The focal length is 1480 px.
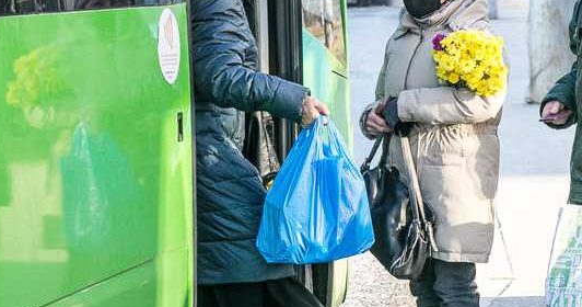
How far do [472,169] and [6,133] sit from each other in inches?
96.9

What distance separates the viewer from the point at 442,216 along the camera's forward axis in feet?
17.2

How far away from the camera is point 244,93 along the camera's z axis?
4169mm

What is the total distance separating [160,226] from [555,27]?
381 inches

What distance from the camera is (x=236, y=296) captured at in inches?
175

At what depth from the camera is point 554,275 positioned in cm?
458

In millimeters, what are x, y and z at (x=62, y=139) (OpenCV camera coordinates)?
(-524, -31, 3409)

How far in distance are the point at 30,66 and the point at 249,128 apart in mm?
1840

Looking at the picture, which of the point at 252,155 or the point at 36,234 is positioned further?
the point at 252,155

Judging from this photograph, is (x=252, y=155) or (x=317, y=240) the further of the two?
(x=252, y=155)

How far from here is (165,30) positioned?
13.2ft

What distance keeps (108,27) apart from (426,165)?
187 centimetres

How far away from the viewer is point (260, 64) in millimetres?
5175

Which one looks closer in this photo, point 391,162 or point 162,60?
point 162,60

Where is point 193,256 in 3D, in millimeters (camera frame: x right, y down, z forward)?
(-278, 291, 4212)

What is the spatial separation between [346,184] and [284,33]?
94 centimetres

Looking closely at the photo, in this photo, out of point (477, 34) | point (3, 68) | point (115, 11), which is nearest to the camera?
point (3, 68)

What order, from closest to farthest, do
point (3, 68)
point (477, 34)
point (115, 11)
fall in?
1. point (3, 68)
2. point (115, 11)
3. point (477, 34)

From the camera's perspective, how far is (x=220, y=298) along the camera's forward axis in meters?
4.45

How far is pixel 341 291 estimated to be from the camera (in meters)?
5.68

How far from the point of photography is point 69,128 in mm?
3436

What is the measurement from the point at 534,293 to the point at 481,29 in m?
2.18

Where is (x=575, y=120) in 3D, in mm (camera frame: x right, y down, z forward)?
(991, -116, 5128)
